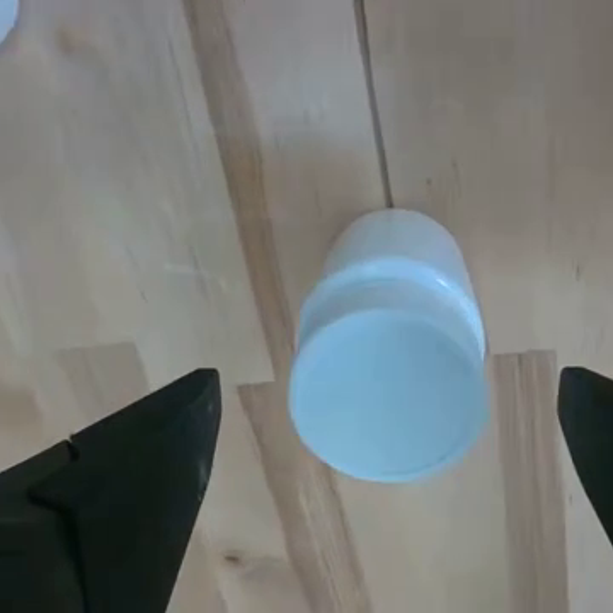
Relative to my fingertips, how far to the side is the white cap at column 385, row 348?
0.5 centimetres to the left
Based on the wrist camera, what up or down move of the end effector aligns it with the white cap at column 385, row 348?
1.6 centimetres up
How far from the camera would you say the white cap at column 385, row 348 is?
9.4 centimetres
